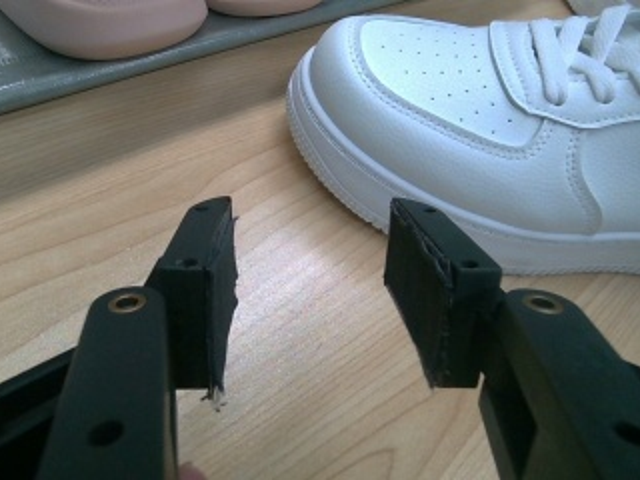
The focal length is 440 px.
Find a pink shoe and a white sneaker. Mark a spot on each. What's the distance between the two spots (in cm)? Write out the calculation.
Pink shoe: pixel (89, 29), depth ≈ 18.3 cm
White sneaker: pixel (527, 125), depth ≈ 16.4 cm
Offset across the image ≈ 18.1 cm
Depth offset = 18.3 − 16.4 = 1.9 cm
Straight-line distance = √(offset across the image² + depth offset²) = √(18.1² + 1.9²) = 18.2 cm
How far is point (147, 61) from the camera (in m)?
0.210
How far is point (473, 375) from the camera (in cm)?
8.4
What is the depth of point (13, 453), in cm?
6.1
